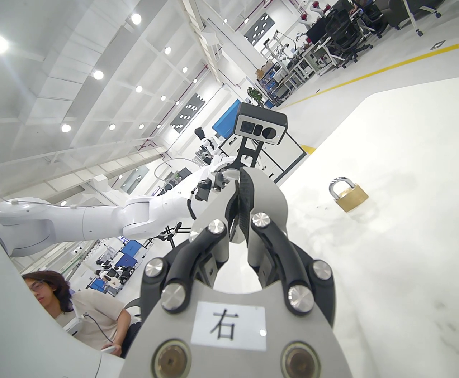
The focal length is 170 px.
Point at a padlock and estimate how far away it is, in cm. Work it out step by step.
Pixel: (349, 195)
Edge pixels: (336, 203), (355, 184)
Apparent size = sqrt((355 - 336)**2 + (203 - 184)**2) = 27 px
Actual size ~ 4.1 cm
Depth = focal length * actual size / apparent size = 170 * 4.1 / 27 = 25.8 cm
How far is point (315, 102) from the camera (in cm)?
356.1
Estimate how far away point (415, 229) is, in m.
0.18
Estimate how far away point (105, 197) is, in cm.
473.1
